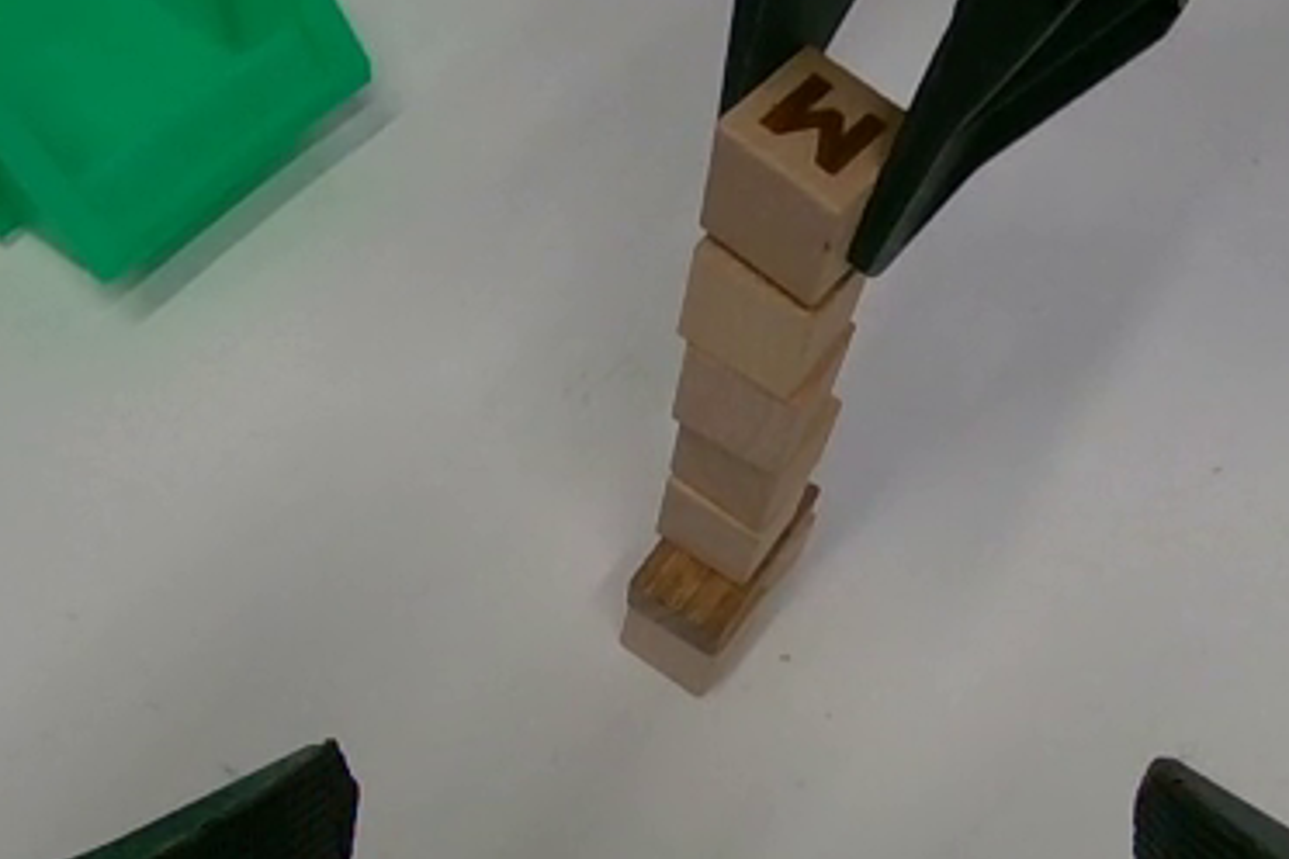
> If the green bin at pixel (74, 1) were shoved to the left across the picture, would it head toward the edge or the middle?
the edge
> Which half of the frame is the better place to drop a tool that must not touch the part of the green bin at pixel (74, 1), right or left?
right
